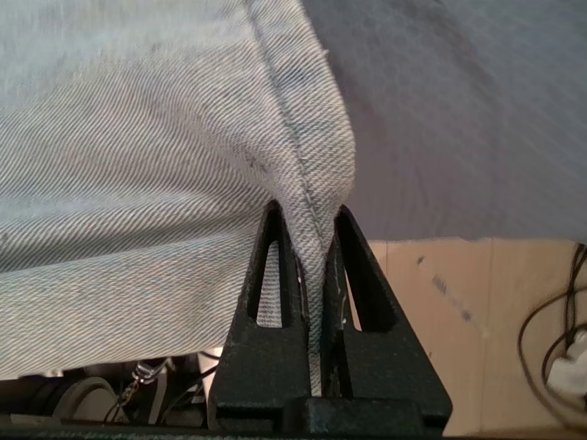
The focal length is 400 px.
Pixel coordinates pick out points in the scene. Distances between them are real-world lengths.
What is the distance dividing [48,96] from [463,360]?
0.912m

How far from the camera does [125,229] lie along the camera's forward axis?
157mm

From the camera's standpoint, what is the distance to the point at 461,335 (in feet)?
2.801

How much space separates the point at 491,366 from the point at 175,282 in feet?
2.980

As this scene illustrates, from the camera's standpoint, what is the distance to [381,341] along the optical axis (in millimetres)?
87

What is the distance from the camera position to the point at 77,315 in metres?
0.152

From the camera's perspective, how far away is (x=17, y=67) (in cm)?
18.0

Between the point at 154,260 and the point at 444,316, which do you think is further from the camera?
the point at 444,316

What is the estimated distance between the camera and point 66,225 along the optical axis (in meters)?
0.159

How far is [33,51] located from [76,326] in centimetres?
13.2

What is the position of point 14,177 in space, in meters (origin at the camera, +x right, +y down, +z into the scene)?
(-0.126, -0.019, 0.170)

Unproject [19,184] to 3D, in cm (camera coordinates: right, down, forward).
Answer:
(-12.4, -1.6, 17.0)

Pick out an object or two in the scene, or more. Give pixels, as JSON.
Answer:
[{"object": "stitched leg hem", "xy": [308, 183]}]

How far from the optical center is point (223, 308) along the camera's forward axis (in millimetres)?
153

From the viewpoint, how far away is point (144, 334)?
0.152 meters

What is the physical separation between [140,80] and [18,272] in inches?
3.79
